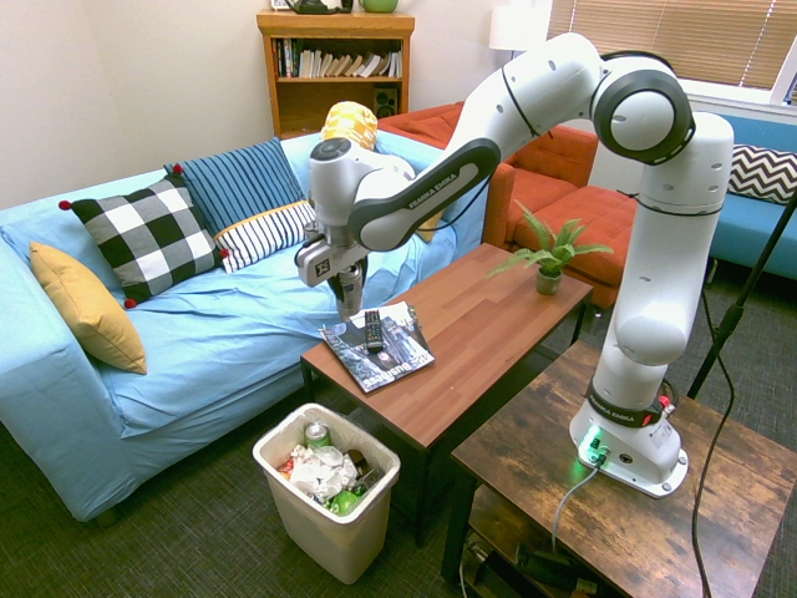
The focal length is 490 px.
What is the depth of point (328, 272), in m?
0.932
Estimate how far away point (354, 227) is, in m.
0.761
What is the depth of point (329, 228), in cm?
86.1
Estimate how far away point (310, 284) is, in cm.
91.9
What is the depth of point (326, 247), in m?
0.893
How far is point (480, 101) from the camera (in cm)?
68.6
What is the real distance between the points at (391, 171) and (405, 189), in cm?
8.9
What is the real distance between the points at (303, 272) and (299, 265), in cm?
1.4
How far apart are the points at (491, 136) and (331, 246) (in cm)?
35.6
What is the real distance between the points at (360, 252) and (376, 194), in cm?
22.7
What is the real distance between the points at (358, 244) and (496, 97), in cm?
38.7
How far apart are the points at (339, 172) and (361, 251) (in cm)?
21.5
